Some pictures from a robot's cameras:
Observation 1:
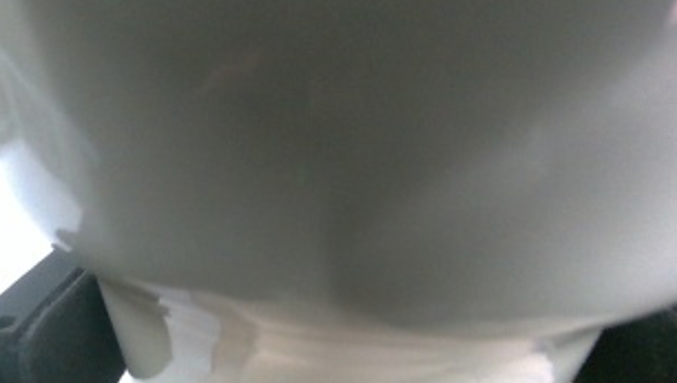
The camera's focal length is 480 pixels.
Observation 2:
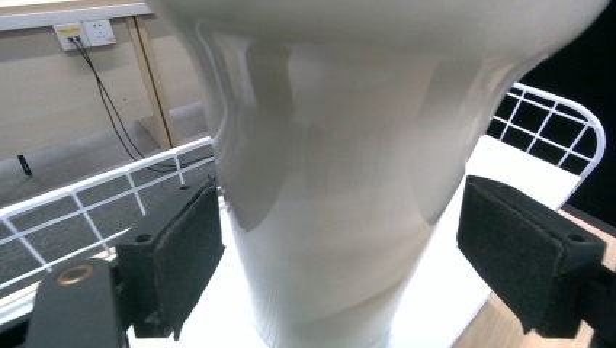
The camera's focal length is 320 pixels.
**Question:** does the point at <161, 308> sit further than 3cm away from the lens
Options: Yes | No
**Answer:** Yes

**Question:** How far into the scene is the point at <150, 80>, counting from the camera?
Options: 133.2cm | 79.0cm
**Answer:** 133.2cm

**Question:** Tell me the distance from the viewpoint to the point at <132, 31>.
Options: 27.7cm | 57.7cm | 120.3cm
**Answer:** 120.3cm

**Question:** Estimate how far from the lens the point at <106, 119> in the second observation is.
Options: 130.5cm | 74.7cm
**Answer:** 130.5cm

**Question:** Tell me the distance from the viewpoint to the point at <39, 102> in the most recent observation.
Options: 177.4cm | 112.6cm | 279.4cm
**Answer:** 112.6cm

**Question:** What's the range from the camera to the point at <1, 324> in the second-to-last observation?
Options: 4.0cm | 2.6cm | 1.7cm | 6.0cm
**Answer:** 6.0cm

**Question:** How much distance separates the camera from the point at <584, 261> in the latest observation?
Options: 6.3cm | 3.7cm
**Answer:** 6.3cm

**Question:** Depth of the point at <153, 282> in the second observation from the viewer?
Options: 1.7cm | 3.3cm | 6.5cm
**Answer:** 6.5cm

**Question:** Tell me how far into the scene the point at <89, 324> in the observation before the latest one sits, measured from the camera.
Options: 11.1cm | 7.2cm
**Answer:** 7.2cm

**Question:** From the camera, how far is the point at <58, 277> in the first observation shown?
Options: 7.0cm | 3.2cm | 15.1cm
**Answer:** 7.0cm

